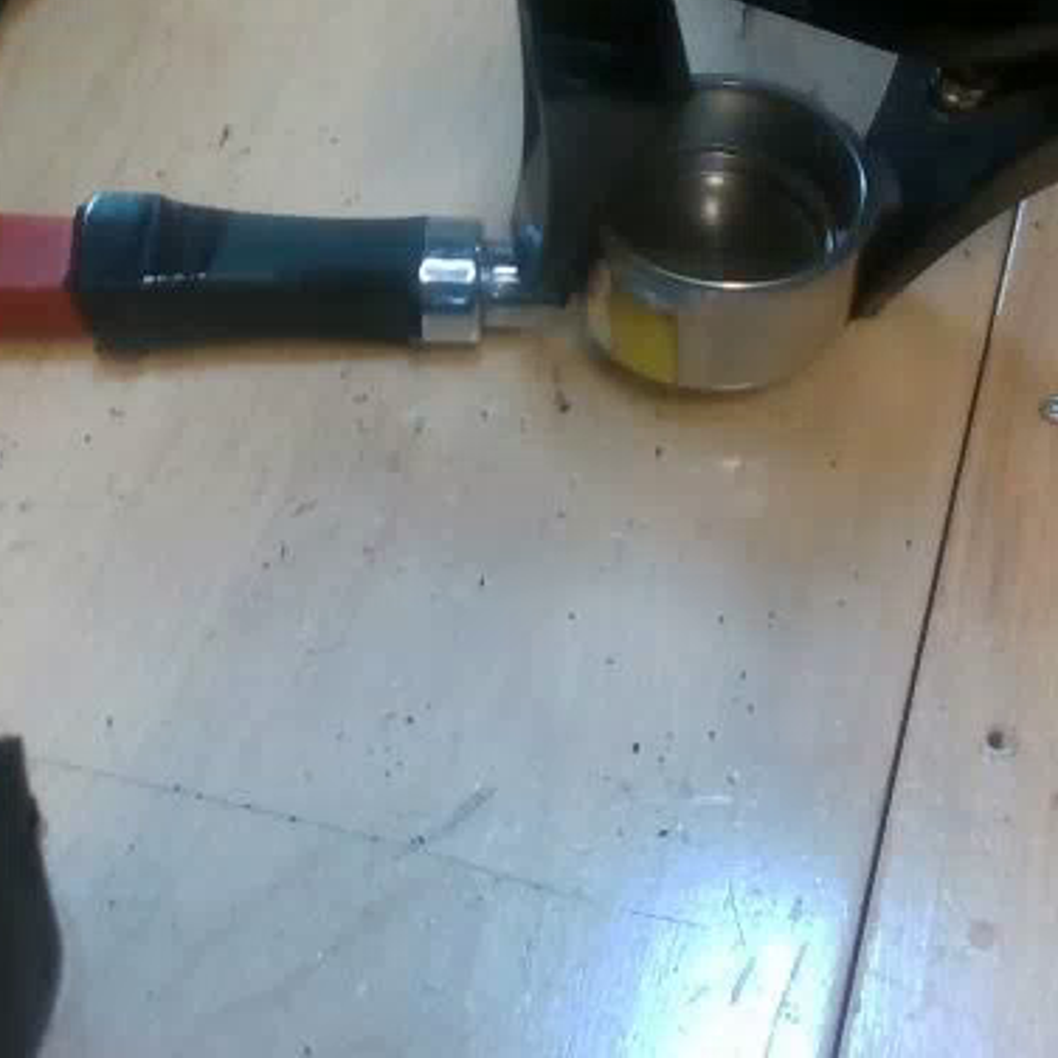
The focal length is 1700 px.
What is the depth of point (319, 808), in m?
0.32
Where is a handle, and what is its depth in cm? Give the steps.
Position in the image: (170, 271)
Edge pixels: (71, 271), (423, 271)
Span in pixels = 423 - 71 = 352 px
Actual span: about 6.9 cm
Distance = focal length * actual span / span in pixels = 1700 * 6.9 / 352 = 33.3 cm
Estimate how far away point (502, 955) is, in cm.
30.1
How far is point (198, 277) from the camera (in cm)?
33.7
